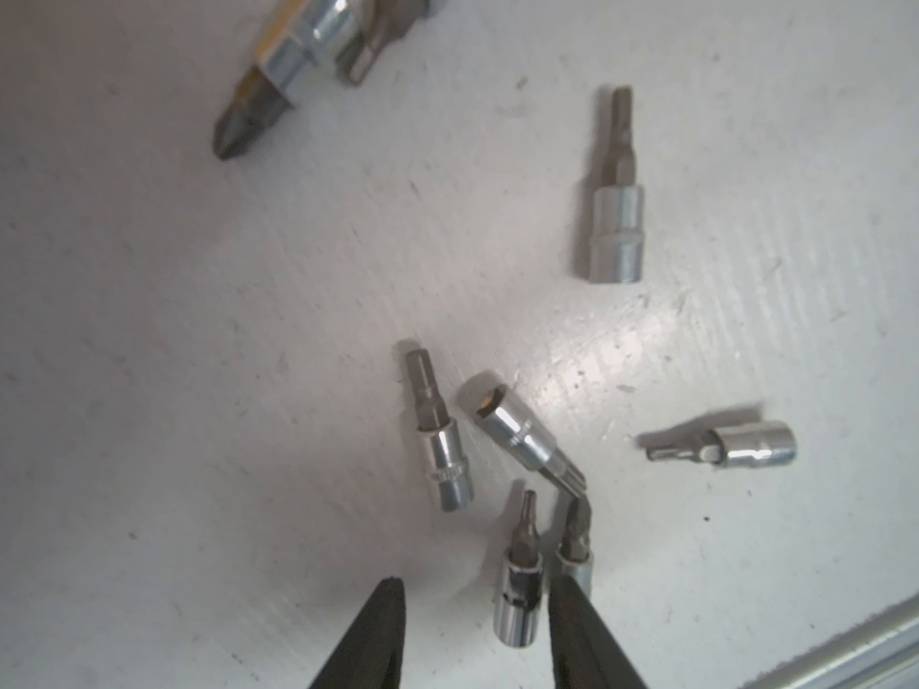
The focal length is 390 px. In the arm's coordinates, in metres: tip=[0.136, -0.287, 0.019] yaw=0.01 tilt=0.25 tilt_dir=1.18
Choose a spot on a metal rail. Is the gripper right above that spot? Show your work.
Metal rail: pixel (888, 633)
Where the gripper would land: (443, 562)
Offset right in the image ≈ 0.144 m
Offset up in the image ≈ -0.038 m
Image right, in the arm's axes = (cos(yaw), sin(yaw)) = (cos(0.01), sin(0.01)) = (1.000, 0.010)
Image up, in the arm's axes = (-sin(yaw), cos(yaw)) = (-0.010, 1.000)
Move = offset right · image right + offset up · image up = 0.144 · (1.000, 0.010) + (-0.038) · (-0.010, 1.000) = (0.144, -0.037) m
Goal = tip + move = (0.136, -0.287) + (0.144, -0.037) = (0.280, -0.324) m
Length of the move = √(0.144² + (-0.037)²) = 0.149 m
Lined up (within 0.02 m)? 0.149 ≥ 0.02, so no
